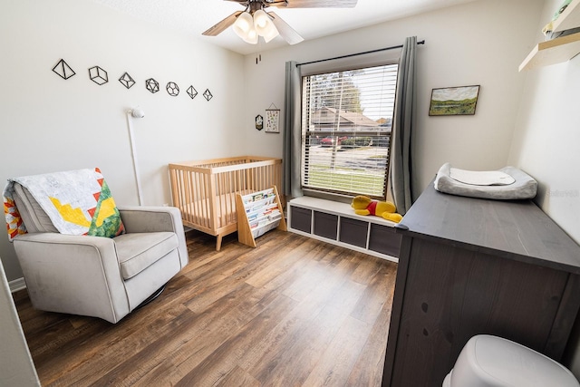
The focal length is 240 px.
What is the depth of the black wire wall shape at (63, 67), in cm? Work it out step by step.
Edges: (58, 60), (73, 76)
Physical size ~ 17.8 cm
Apparent size = sqrt((73 - 58)**2 + (76 - 60)**2) = 22 px
Depth = focal length * physical size / apparent size = 240 * 17.8 / 22 = 194.2 cm
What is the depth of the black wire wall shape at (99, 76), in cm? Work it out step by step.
Edges: (88, 75), (107, 75)
Physical size ~ 17.1 cm
Apparent size = 107 - 88 = 19 px
Depth = focal length * physical size / apparent size = 240 * 17.1 / 19 = 216.0 cm
